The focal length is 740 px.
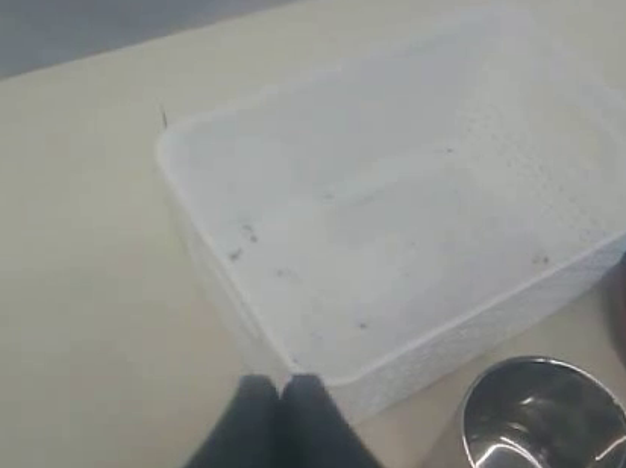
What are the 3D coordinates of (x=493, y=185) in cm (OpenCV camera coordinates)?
(10.9, -2.9, 45.6)

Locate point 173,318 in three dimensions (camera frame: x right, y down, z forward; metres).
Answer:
(-0.076, 0.046, 0.401)

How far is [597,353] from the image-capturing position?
39.5 centimetres

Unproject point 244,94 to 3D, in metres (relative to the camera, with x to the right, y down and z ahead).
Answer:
(-0.047, -0.096, 0.511)

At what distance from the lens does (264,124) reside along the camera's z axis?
0.385 m

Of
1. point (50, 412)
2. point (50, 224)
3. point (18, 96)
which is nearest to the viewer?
point (50, 412)

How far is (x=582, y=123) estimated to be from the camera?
1.321 ft

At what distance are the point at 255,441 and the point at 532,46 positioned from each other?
14.64 inches

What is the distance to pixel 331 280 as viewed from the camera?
0.407 meters

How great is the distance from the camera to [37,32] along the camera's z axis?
507 millimetres

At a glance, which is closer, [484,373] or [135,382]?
[484,373]

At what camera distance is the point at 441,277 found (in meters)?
0.413

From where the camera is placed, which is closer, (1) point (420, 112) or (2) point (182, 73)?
(1) point (420, 112)

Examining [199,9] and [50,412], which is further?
[199,9]

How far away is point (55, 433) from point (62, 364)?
38mm

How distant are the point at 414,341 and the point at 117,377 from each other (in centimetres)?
16.4

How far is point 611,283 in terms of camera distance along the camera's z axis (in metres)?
0.415

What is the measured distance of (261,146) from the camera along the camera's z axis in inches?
15.59

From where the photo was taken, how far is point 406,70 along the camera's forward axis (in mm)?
414

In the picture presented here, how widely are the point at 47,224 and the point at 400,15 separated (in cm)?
30.1

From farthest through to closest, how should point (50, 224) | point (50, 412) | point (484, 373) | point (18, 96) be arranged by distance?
1. point (18, 96)
2. point (50, 224)
3. point (50, 412)
4. point (484, 373)

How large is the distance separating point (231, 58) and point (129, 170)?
0.404 feet

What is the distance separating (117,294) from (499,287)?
0.210 meters
